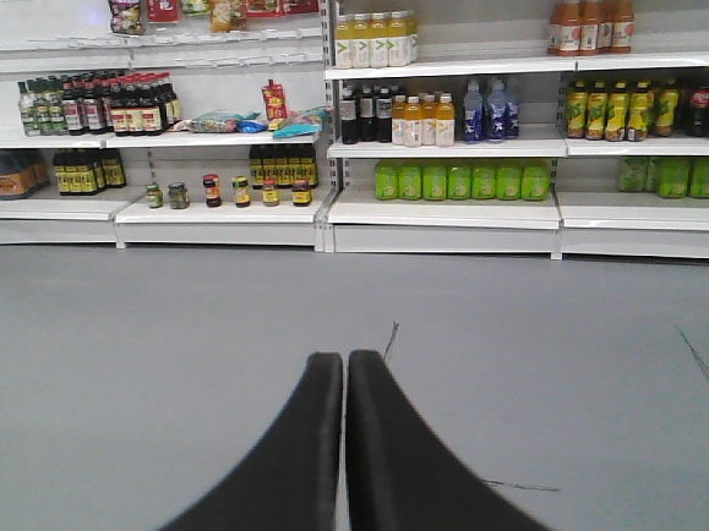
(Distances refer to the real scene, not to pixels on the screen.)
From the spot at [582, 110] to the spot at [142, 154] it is 1.91 meters.
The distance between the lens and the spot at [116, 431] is 1.52 meters.
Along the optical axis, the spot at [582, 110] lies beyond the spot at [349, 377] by 2.08 meters.
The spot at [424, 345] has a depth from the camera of 1.80 meters.
